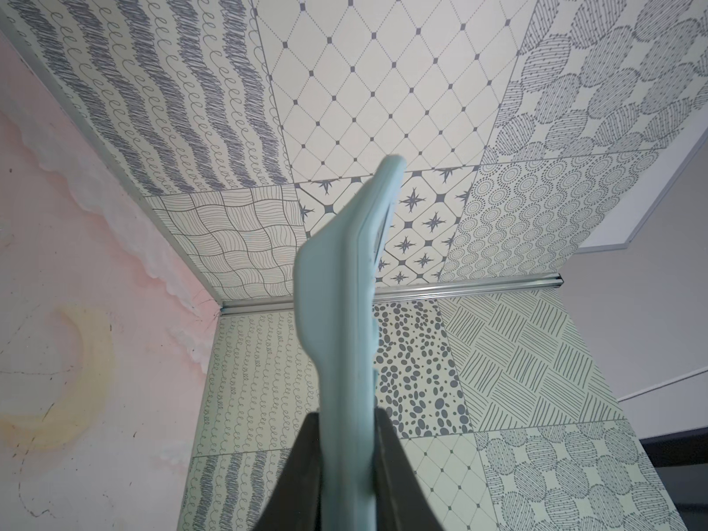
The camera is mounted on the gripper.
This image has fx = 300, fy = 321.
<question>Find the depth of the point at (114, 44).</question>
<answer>Its depth is about 13.6 in.</answer>
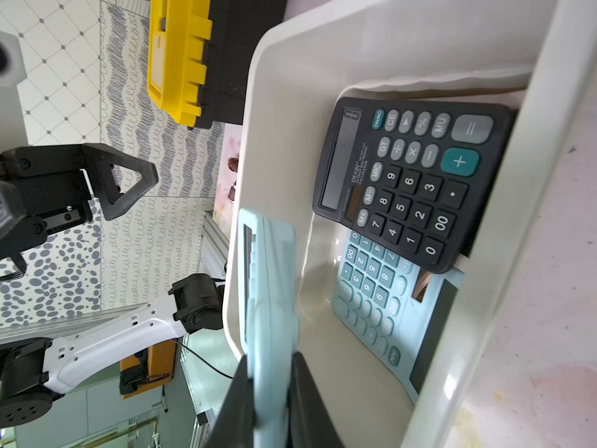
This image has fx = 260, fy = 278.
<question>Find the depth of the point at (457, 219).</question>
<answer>Its depth is about 8.0 in.</answer>
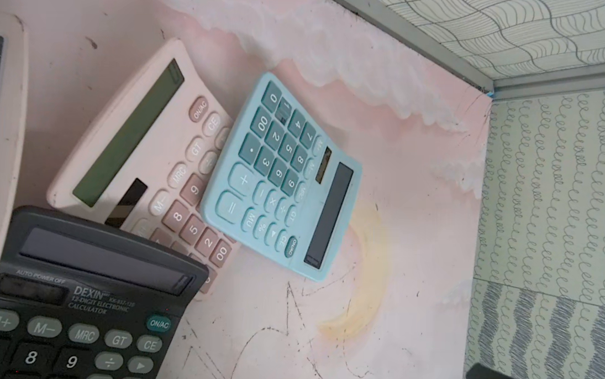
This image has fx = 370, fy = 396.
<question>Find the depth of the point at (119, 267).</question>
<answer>Its depth is about 8.5 in.</answer>
